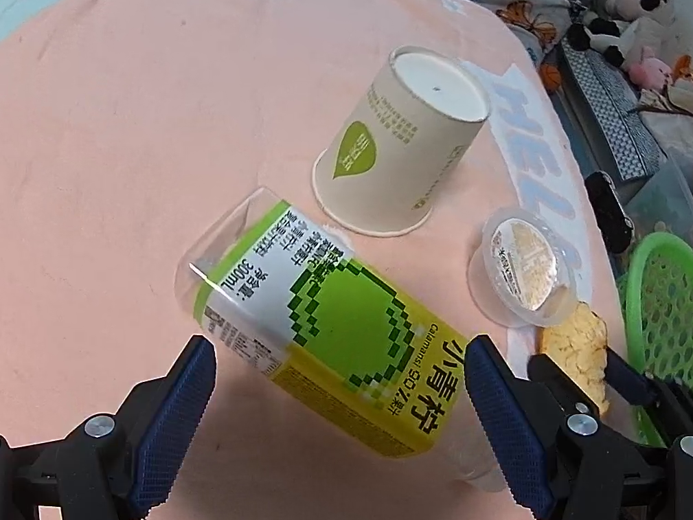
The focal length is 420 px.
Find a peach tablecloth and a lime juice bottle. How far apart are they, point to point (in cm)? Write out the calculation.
Peach tablecloth: pixel (64, 110), depth ≈ 19.9 cm
Lime juice bottle: pixel (332, 323), depth ≈ 14.4 cm
Difference in the image plane ≈ 18.5 cm
Depth difference = 19.9 - 14.4 = 5.5 cm
Total distance = sqrt(difference in the image plane^2 + depth difference^2) = sqrt(18.5^2 + 5.5^2) = 19.3 cm
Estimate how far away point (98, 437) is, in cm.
6.7
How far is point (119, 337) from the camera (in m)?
0.156
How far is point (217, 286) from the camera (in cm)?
13.7
